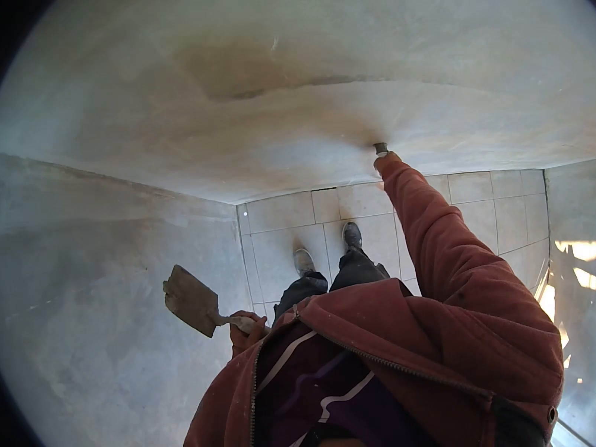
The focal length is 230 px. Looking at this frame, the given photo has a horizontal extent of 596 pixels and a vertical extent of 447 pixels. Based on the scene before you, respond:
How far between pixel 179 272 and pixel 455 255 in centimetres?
39.6

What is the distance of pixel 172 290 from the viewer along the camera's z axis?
30.3 centimetres

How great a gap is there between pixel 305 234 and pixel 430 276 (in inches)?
40.84

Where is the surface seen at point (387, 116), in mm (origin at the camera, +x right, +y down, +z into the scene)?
(164, -204, 373)

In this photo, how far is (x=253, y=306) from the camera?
1265mm

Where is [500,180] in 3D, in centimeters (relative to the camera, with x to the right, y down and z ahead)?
(142.0, -32.5, 112.8)

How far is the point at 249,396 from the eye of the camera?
0.166 meters

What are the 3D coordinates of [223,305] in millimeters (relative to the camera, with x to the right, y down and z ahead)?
(-318, 339, 880)

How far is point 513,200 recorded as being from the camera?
43.57 inches

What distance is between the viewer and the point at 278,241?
1.255m

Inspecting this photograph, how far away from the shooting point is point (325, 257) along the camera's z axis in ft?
3.984

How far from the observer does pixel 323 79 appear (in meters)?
0.251

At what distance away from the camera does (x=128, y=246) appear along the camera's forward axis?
43.2cm

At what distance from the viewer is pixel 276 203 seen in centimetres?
124.6
